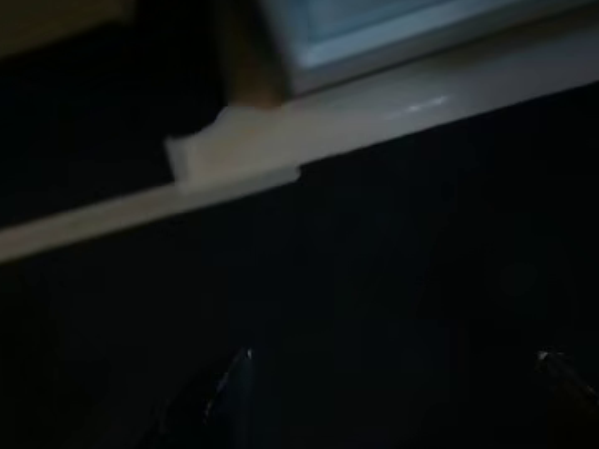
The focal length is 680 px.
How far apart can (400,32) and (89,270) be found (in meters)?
0.36

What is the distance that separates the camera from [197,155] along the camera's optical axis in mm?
667

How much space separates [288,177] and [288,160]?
1.6 centimetres

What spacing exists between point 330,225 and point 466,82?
187 millimetres

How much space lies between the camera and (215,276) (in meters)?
0.64

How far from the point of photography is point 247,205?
65.2 cm

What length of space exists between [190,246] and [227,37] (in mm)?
208

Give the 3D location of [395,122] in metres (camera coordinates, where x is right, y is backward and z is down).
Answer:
(0.091, -0.649, -0.095)

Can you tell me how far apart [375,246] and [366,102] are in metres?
0.14

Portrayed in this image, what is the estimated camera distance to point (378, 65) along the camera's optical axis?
0.63 m

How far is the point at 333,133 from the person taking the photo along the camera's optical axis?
655 mm

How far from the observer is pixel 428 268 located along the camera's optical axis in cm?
61.9

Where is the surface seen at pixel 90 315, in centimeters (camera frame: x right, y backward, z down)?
(-19.5, -64.2, 8.6)

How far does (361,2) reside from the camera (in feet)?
1.85

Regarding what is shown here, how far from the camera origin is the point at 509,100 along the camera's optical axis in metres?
0.64

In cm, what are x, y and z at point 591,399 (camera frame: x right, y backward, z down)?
(4.0, -8.8, 2.4)

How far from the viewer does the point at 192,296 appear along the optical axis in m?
0.64

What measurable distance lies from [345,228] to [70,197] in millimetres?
267
